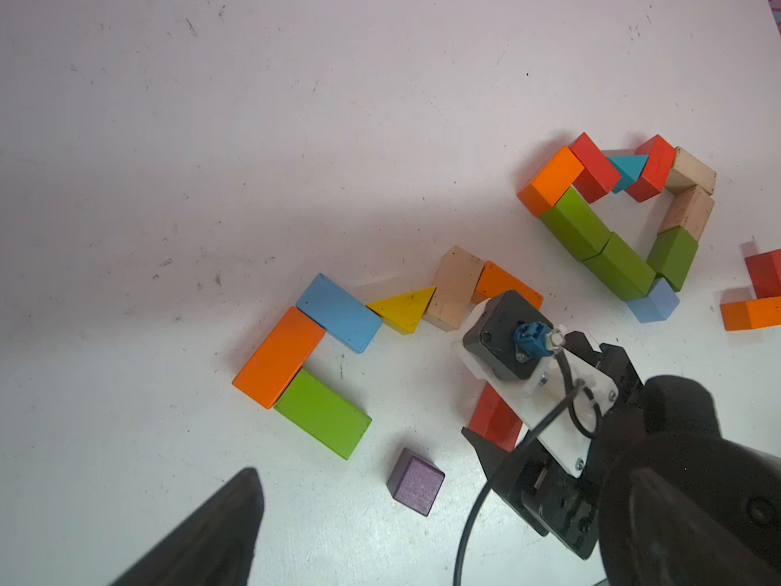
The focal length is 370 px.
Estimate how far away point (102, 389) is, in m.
0.24
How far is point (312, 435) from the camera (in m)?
0.25
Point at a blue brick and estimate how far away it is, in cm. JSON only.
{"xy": [338, 311], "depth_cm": 27.1}
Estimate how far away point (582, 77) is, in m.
0.43
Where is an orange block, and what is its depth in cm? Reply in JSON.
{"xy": [754, 314], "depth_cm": 40.5}
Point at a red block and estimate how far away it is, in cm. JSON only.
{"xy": [774, 278], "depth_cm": 43.3}
